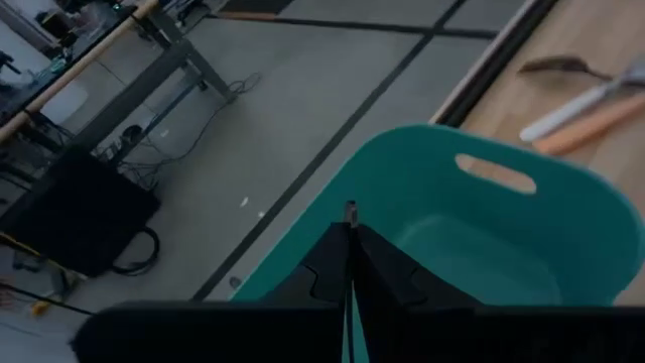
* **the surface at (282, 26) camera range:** 305.1 centimetres
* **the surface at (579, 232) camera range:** 20.8 centimetres
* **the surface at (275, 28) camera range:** 309.4 centimetres
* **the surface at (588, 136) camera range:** 31.1 centimetres
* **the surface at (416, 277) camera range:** 6.8 centimetres
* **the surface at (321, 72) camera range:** 227.5 centimetres
